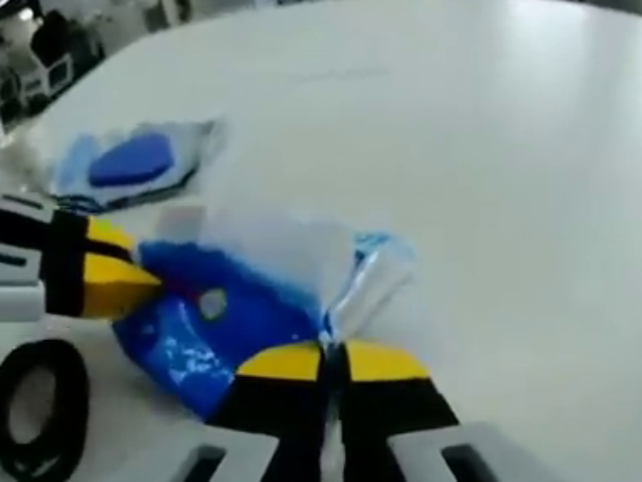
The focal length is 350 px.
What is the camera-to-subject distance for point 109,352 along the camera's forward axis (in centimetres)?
19.7

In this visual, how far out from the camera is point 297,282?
0.128 meters

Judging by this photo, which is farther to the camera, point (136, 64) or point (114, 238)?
point (136, 64)

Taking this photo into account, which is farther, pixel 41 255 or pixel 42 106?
pixel 42 106

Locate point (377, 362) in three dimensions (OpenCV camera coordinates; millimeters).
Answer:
(16, 35, 97)

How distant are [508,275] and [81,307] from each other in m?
0.231

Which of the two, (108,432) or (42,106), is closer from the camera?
(108,432)

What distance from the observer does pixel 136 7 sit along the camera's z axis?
8.370ft

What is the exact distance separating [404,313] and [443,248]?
5.5cm

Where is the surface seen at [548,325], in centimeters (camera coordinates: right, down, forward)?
(12.9, 5.4, 17.0)

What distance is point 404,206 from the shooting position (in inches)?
9.87

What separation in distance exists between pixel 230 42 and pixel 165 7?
3179mm

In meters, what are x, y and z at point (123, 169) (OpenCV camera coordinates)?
(-0.202, -0.065, 0.316)

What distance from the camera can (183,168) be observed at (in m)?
0.304

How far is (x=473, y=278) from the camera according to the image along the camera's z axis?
0.662 feet

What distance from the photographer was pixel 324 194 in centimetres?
27.1

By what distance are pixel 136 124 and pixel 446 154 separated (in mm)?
393

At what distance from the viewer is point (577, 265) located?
191 millimetres

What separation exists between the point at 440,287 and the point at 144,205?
254mm

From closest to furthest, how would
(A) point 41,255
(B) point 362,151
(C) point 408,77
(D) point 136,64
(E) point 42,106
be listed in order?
(A) point 41,255
(B) point 362,151
(C) point 408,77
(D) point 136,64
(E) point 42,106

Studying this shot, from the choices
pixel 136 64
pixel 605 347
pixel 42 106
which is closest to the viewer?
pixel 605 347

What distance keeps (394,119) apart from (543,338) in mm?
249

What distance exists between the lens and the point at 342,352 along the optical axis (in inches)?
4.27
